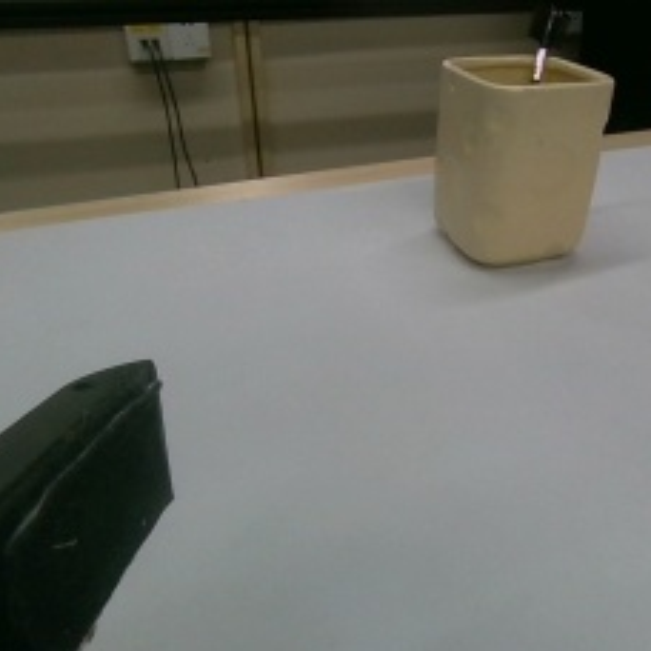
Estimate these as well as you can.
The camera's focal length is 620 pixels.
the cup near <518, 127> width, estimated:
9 centimeters.
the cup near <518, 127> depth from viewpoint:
33 centimeters.
